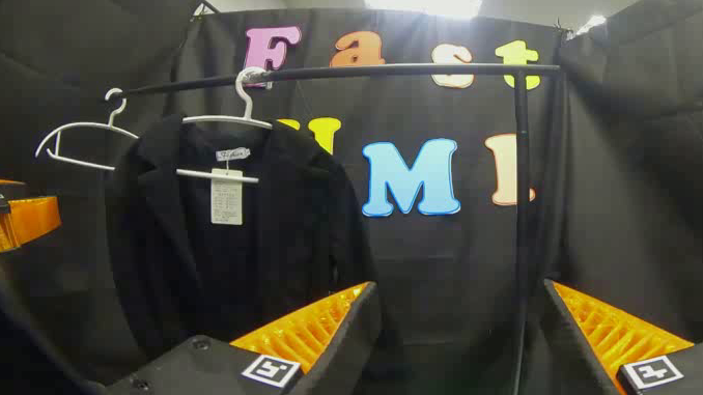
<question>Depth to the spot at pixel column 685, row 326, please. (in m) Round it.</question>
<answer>0.43 m</answer>
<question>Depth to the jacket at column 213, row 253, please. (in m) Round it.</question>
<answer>0.50 m</answer>
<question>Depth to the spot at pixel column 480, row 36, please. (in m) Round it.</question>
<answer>1.19 m</answer>
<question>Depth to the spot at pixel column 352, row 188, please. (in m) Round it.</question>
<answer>0.56 m</answer>
